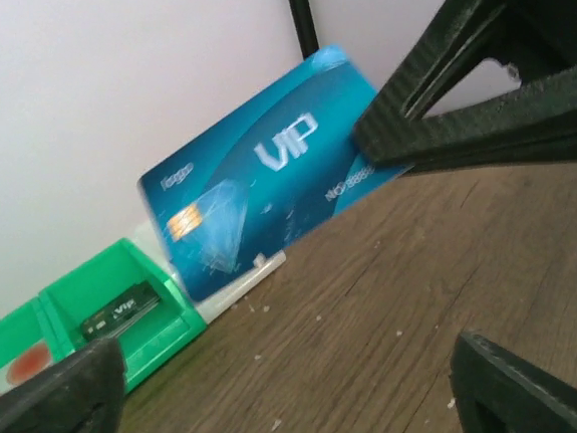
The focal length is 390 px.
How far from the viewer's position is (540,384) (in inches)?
2.61

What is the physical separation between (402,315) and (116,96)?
52.0 cm

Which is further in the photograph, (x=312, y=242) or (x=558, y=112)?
(x=312, y=242)

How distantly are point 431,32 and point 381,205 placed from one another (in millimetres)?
447

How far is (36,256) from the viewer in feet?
1.876

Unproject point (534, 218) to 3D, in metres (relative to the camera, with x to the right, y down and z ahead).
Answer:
(0.280, 0.002, 0.446)

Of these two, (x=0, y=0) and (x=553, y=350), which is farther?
(x=0, y=0)

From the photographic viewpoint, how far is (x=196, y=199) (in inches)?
5.07

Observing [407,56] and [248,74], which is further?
[248,74]

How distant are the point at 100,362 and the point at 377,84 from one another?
0.827 meters

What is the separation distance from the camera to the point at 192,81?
2.275 ft

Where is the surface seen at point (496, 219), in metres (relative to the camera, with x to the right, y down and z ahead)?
(0.245, 0.004, 0.462)

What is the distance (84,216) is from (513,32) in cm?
62.7

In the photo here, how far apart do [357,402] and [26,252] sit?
1.655 ft

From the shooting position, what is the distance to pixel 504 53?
0.130 m

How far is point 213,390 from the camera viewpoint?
388 millimetres

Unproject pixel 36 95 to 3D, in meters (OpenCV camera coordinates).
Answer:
(-0.343, -0.164, 0.528)

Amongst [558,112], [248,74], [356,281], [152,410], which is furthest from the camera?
[248,74]

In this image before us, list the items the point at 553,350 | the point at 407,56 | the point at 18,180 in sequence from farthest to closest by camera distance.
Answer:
the point at 18,180, the point at 553,350, the point at 407,56

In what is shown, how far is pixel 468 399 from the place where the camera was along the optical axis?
8.8cm

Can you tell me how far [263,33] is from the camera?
78.3cm

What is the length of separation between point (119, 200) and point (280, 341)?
39.0cm

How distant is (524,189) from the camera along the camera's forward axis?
1.604 feet
